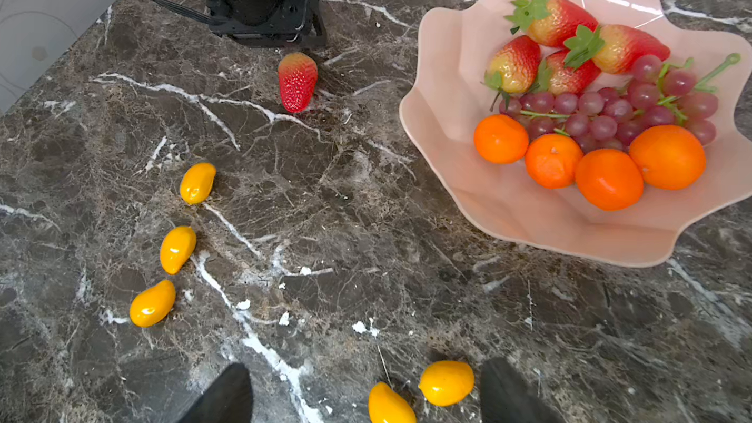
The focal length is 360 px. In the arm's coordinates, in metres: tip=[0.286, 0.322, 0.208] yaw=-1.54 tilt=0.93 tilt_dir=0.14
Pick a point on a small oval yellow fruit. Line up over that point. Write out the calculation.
Small oval yellow fruit: at (393, 418)
Spot straight below the gripper: (403, 366)
Offset right in the picture ~ -0.008 m
Offset up in the picture ~ -0.030 m
Picture right, in the arm's axes = (cos(yaw), sin(yaw)) = (cos(-1.54), sin(-1.54)) = (0.031, -1.000)
Picture up, in the arm's axes = (-sin(yaw), cos(yaw)) = (1.000, 0.031)
Move = offset right * picture right + offset up * picture up = -0.008 * (0.031, -1.000) + (-0.030) * (1.000, 0.031) = (-0.030, 0.007) m
Target = tip + move = (0.286, 0.322) + (-0.030, 0.007) = (0.256, 0.329) m
Distance to move = sqrt((-0.030)**2 + 0.007**2) = 0.031 m
Lined up before moving (within 0.02 m)? 0.031 >= 0.02, so no
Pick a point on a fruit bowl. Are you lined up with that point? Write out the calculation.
Fruit bowl: at (520, 212)
Spot straight below the gripper: (403, 366)
Offset right in the picture ~ 0.096 m
Offset up in the picture ~ 0.098 m
Picture right, in the arm's axes = (cos(yaw), sin(yaw)) = (cos(-1.54), sin(-1.54)) = (0.031, -1.000)
Picture up, in the arm's axes = (-sin(yaw), cos(yaw)) = (1.000, 0.031)
Move = offset right * picture right + offset up * picture up = 0.096 * (0.031, -1.000) + 0.098 * (1.000, 0.031) = (0.101, -0.093) m
Target = tip + move = (0.286, 0.322) + (0.101, -0.093) = (0.387, 0.229) m
Distance to move = sqrt(0.101**2 + (-0.093)**2) = 0.137 m
Lined up (within 0.02 m)? 0.137 >= 0.02, so no
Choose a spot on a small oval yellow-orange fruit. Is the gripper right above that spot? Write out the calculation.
Small oval yellow-orange fruit: at (154, 302)
Spot straight below the gripper: (403, 366)
Offset right in the picture ~ -0.204 m
Offset up in the picture ~ 0.047 m
Picture right, in the arm's axes = (cos(yaw), sin(yaw)) = (cos(-1.54), sin(-1.54)) = (0.031, -1.000)
Picture up, in the arm's axes = (-sin(yaw), cos(yaw)) = (1.000, 0.031)
Move = offset right * picture right + offset up * picture up = -0.204 * (0.031, -1.000) + 0.047 * (1.000, 0.031) = (0.041, 0.205) m
Target = tip + move = (0.286, 0.322) + (0.041, 0.205) = (0.327, 0.527) m
Distance to move = sqrt(0.041**2 + 0.205**2) = 0.209 m
Lined up (within 0.02 m)? 0.209 >= 0.02, so no
